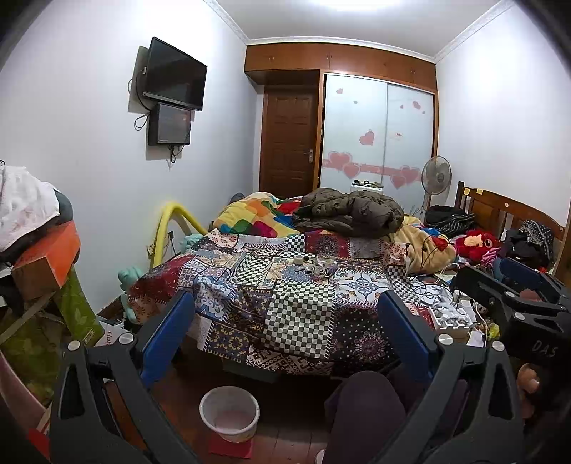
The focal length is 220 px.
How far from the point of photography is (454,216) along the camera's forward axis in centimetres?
136.2

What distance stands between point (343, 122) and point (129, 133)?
226.2 centimetres

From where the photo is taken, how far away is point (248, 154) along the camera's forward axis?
3.06m

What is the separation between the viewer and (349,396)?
327mm

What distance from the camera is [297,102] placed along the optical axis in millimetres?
2890

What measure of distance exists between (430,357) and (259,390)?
0.92 metres

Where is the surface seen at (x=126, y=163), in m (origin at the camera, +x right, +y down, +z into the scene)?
(-0.960, -0.400, 1.021)

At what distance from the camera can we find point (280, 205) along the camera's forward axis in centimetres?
149.3

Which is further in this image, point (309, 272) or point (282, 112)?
point (282, 112)

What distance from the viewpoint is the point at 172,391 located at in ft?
2.10

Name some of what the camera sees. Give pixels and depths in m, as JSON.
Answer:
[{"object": "patchwork bedspread", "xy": [296, 314], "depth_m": 0.620}, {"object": "white plastic bin", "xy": [229, 413], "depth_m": 0.565}, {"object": "brown jacket", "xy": [350, 212], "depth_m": 1.012}]

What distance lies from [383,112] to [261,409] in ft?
9.72

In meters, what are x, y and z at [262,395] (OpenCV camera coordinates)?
(-0.096, 0.675, 0.706)

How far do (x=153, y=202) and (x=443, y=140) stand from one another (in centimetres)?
308.0

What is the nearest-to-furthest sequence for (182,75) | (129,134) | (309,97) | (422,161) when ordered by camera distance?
(129,134), (182,75), (422,161), (309,97)

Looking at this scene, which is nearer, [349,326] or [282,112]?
[349,326]

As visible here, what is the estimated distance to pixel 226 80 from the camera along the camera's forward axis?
1.97 metres

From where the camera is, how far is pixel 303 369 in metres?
0.54
